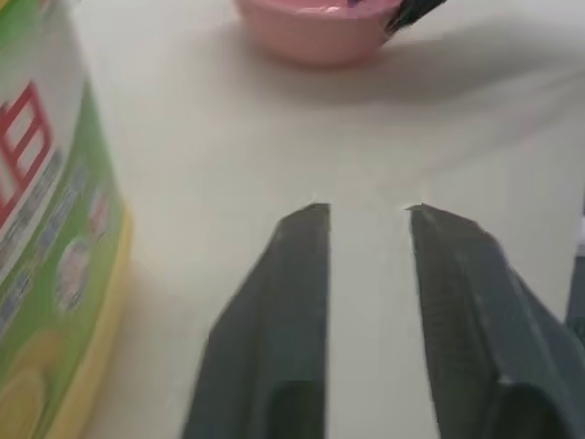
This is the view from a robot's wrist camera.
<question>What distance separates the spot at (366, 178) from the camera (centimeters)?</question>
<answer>30.5</answer>
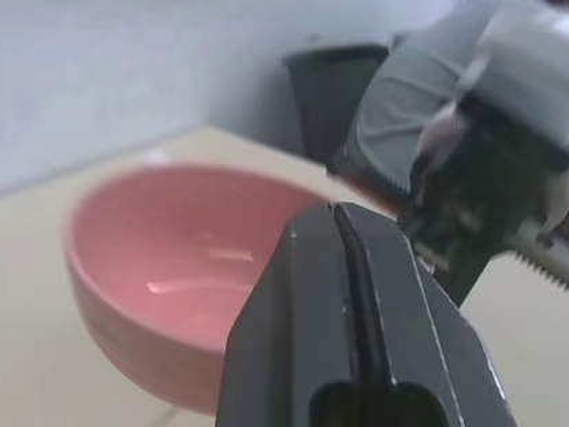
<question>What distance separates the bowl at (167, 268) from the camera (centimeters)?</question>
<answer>23.6</answer>
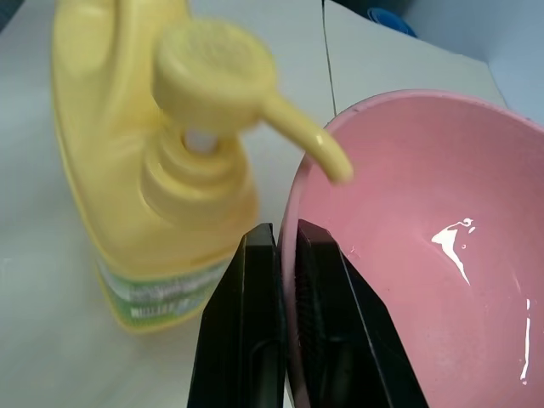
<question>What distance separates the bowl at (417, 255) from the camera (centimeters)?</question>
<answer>14.2</answer>
